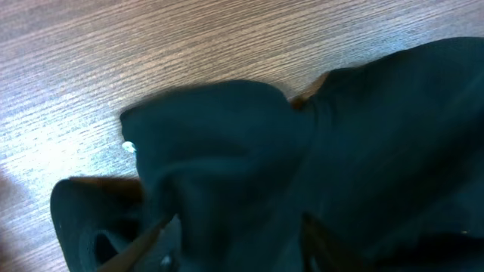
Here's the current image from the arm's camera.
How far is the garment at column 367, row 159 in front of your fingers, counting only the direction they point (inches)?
Approximately 3.8in.

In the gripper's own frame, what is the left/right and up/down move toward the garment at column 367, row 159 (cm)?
Move the gripper 10.0cm to the right and 3.0cm down.

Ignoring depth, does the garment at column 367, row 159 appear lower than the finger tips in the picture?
No.

